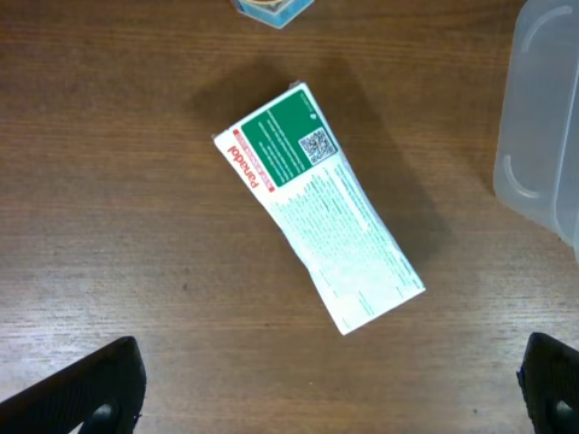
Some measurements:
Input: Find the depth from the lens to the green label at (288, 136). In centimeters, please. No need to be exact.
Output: Approximately 18 cm.
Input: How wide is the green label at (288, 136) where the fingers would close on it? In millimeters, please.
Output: Around 34 mm, I'd say.
